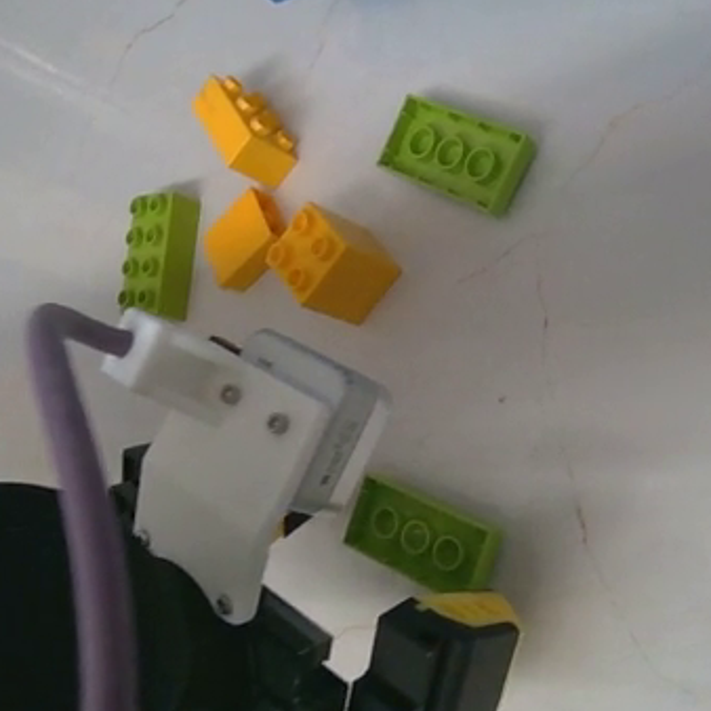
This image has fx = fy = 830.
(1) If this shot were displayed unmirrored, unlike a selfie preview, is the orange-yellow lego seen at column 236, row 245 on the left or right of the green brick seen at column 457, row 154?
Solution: Left.
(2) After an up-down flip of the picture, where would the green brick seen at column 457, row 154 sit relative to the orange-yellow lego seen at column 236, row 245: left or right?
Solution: Right.
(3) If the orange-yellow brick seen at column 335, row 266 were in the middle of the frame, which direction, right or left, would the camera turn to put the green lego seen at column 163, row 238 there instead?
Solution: Left.
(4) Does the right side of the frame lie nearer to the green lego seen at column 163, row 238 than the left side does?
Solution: No.
